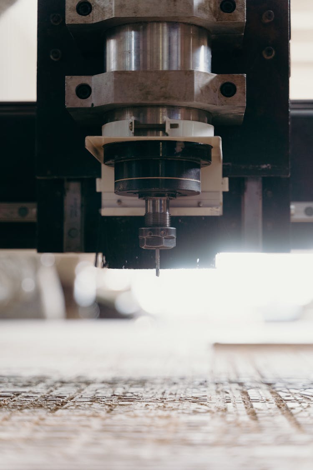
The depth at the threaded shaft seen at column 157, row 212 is 24.9 in.
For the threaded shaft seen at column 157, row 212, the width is 0.7 in.
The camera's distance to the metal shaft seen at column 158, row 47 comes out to 23.7 in.
